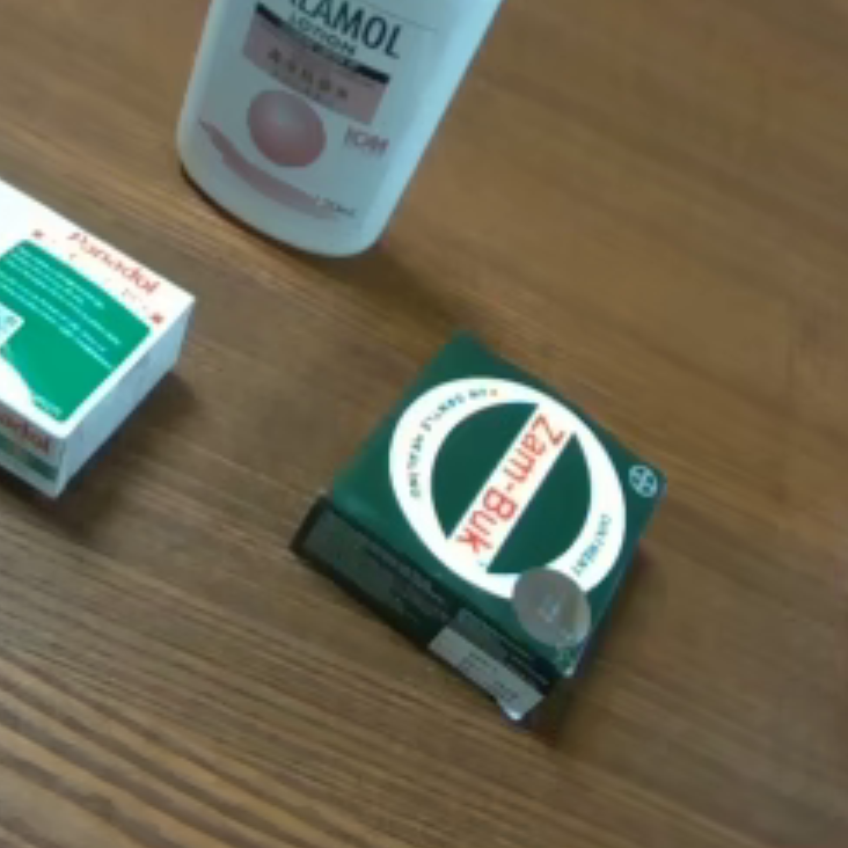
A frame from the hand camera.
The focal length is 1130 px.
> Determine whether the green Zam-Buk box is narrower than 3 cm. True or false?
False
